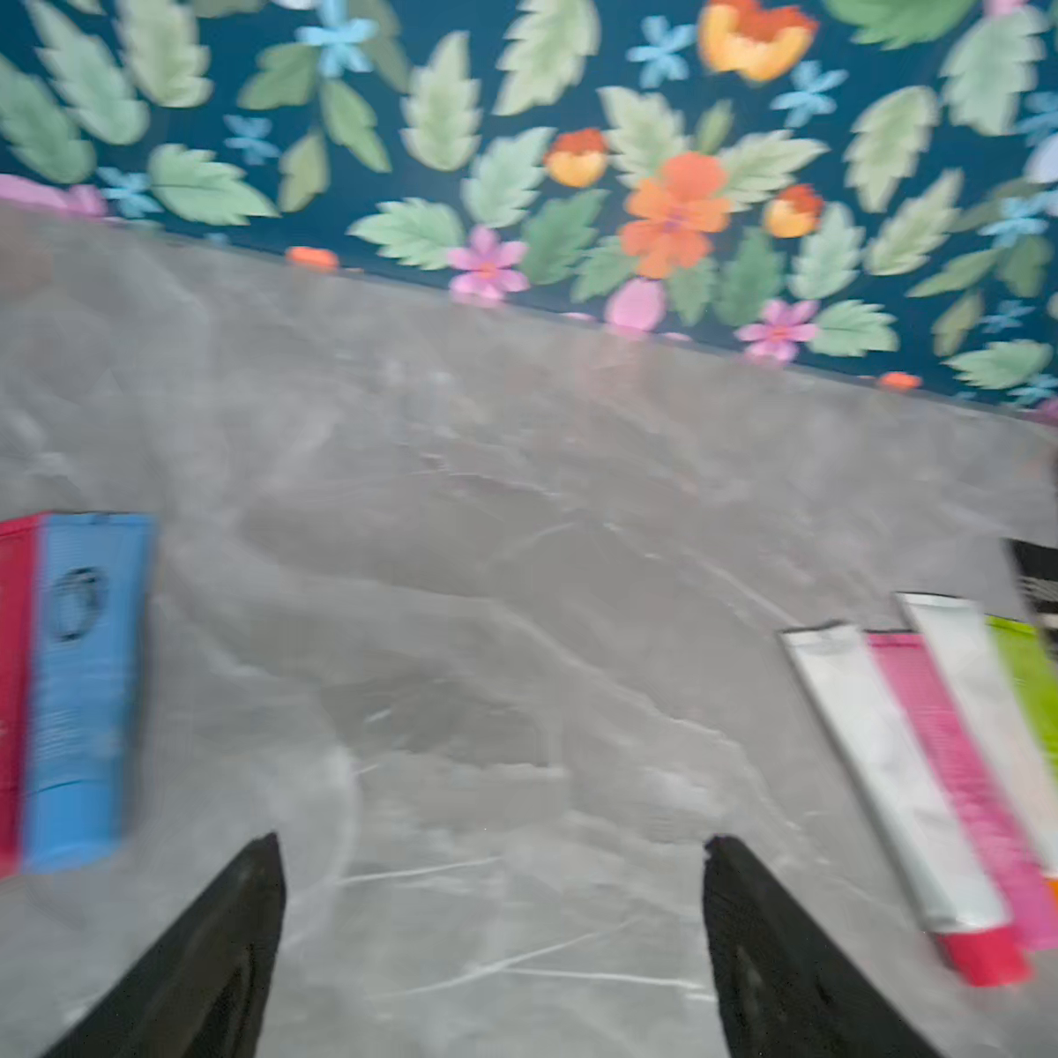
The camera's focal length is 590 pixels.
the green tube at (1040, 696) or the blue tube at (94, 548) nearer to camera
It's the blue tube.

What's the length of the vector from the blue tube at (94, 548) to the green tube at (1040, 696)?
I get 0.515 m.

